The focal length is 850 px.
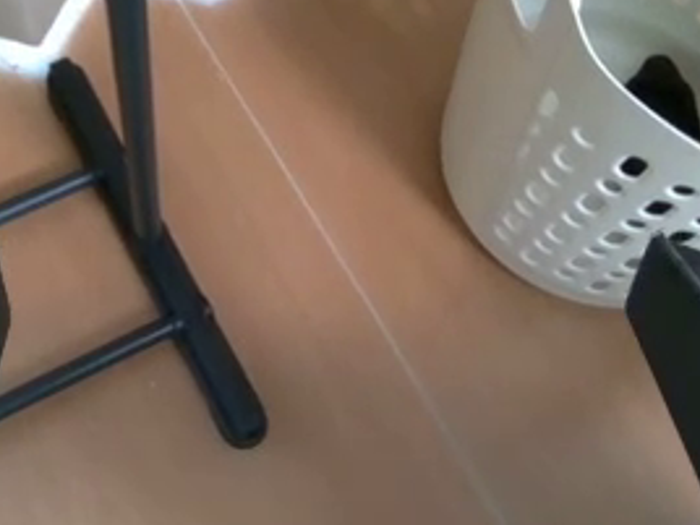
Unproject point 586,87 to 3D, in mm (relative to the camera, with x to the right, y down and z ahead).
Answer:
(142, -106, 541)

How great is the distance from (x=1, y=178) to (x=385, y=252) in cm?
36.9

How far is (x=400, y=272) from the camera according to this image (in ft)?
2.686

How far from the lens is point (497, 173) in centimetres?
70.7

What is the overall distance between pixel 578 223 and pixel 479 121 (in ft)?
0.369

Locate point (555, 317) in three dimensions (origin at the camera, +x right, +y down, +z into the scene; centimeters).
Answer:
(19.2, 5.3, 83.1)

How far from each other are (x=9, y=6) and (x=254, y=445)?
44.1cm

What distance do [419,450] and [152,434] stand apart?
0.234 meters

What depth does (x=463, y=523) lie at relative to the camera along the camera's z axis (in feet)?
2.433

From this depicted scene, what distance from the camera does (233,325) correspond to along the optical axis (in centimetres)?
76.9

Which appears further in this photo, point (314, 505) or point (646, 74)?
point (646, 74)

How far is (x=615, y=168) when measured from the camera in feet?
1.919

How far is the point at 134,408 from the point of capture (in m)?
0.724

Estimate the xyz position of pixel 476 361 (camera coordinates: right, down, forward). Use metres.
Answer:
(0.115, 0.092, 0.800)

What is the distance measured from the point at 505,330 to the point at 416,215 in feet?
0.455

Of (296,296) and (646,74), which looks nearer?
(296,296)

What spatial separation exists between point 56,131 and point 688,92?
63.9 centimetres

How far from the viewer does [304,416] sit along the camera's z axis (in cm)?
75.0

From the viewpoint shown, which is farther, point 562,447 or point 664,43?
point 664,43

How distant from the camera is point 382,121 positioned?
2.876 feet

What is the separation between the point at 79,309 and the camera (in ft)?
2.454
